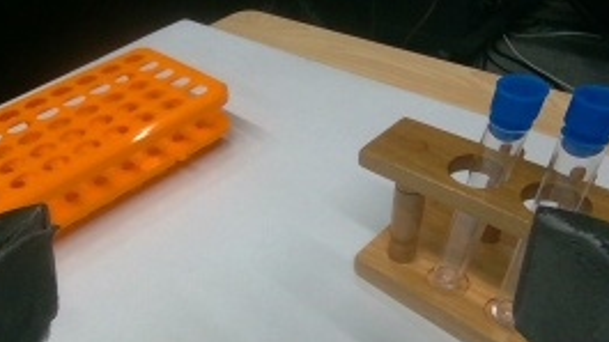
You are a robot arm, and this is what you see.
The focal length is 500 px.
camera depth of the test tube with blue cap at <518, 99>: 6.6in
